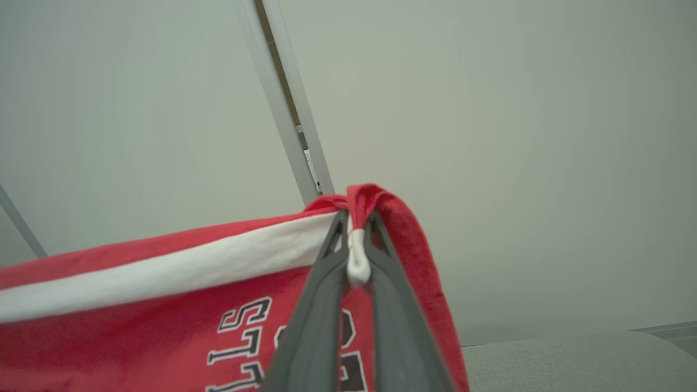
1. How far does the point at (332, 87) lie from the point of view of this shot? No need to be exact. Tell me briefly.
The point at (332, 87) appears at a camera distance of 22 inches.
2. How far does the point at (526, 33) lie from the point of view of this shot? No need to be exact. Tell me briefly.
The point at (526, 33) appears at a camera distance of 18 inches.
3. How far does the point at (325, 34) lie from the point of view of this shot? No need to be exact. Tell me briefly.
The point at (325, 34) appears at a camera distance of 21 inches.
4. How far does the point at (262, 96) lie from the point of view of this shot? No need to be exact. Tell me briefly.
The point at (262, 96) appears at a camera distance of 23 inches.
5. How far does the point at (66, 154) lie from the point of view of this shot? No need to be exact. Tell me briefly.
The point at (66, 154) appears at a camera distance of 28 inches.
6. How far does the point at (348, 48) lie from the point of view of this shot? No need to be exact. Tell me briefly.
The point at (348, 48) appears at a camera distance of 21 inches.
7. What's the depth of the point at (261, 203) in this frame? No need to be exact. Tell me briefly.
The z-distance from the camera to the point at (261, 203) is 27 inches.
